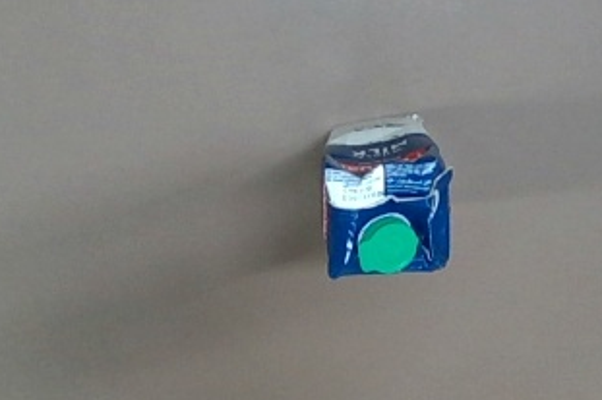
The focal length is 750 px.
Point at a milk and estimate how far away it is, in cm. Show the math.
Position in the image: (384, 203)
Endpoints: (323, 199), (449, 191)
Span in the image = √((449 - 323)² + (199 - 191)²) = 126 px
True span ≈ 7.2 cm
Depth = focal length · true span / span in the image = 750 · 7.2 / 126 = 42.9 cm
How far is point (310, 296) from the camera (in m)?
0.63
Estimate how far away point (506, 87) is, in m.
0.60
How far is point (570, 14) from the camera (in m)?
0.59
